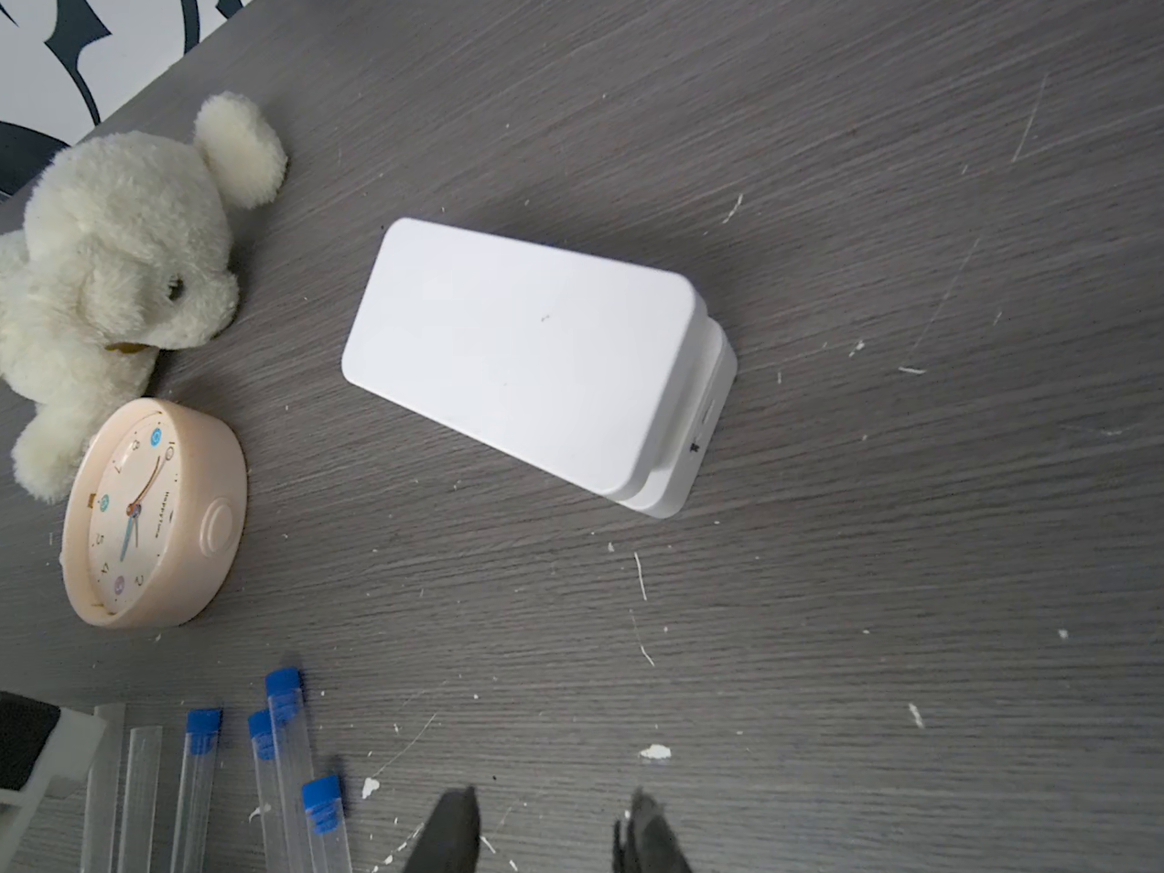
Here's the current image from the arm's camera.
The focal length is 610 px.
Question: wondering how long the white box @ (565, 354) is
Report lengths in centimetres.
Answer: 14.6 cm.

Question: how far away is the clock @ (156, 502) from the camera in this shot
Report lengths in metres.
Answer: 0.342 m.

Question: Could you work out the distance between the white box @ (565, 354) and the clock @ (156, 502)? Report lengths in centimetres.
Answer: 27.5 cm.

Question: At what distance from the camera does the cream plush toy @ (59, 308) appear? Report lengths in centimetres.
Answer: 31.0 cm.

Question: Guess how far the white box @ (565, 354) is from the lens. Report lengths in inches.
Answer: 7.8 in.

